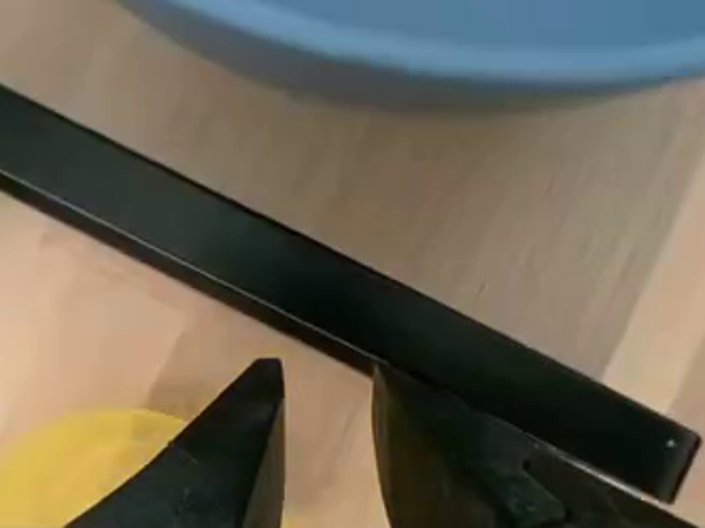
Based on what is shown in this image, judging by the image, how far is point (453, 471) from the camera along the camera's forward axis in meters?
0.07

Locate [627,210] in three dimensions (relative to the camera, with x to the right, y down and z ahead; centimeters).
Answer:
(11.1, -2.1, 29.4)

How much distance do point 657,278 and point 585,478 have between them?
24.3cm

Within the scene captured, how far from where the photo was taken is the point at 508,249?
11.28 inches

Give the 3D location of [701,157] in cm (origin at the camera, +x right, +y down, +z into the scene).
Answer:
(14.3, -4.4, 30.1)

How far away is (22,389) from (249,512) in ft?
0.75

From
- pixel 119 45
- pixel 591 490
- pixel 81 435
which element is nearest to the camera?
pixel 591 490

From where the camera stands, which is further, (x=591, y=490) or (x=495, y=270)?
(x=495, y=270)

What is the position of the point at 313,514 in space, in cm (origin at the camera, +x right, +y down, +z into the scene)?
(-1.6, 9.7, 26.3)

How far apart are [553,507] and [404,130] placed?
23.7 cm

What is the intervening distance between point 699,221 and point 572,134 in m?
0.06

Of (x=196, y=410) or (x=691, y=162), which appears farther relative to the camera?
(x=691, y=162)

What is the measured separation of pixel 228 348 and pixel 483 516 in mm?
210

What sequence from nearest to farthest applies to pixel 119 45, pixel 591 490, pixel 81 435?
pixel 591 490
pixel 81 435
pixel 119 45

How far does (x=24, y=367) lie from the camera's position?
0.26 metres

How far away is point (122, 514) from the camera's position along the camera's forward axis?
0.192ft

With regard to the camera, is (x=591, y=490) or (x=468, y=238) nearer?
(x=591, y=490)

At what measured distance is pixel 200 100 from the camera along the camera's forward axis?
0.28 meters

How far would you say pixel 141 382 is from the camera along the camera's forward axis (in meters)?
0.26

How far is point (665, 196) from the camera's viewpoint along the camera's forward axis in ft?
0.97

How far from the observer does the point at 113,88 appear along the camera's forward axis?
274 mm

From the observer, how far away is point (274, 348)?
10.63 inches

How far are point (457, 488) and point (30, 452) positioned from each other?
0.21 metres
